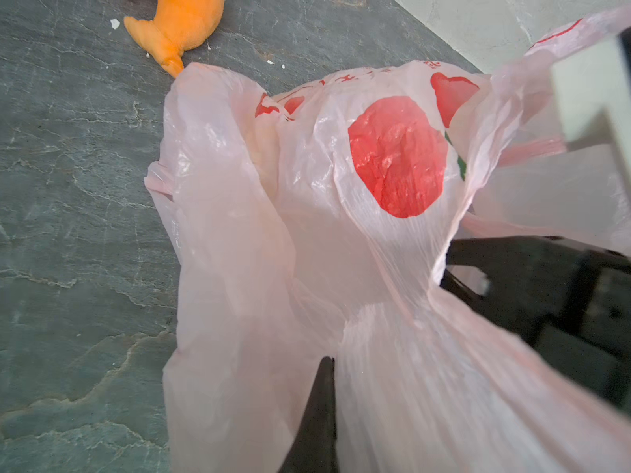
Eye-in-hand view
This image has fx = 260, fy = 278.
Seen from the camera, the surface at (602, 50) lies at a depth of 3.1 in.
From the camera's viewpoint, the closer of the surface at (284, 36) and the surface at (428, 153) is the surface at (428, 153).
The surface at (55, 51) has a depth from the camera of 8.3 in.
